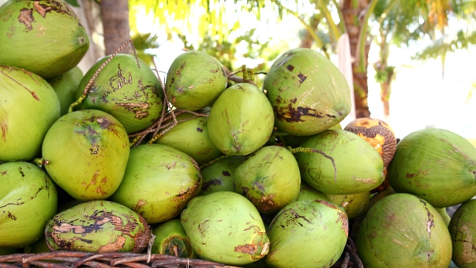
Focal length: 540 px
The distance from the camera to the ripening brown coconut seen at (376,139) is 130 cm.
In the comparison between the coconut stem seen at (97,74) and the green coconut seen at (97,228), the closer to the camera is the green coconut.
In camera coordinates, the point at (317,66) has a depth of 121 cm.
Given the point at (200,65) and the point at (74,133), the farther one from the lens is the point at (200,65).
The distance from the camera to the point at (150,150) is 116 cm.
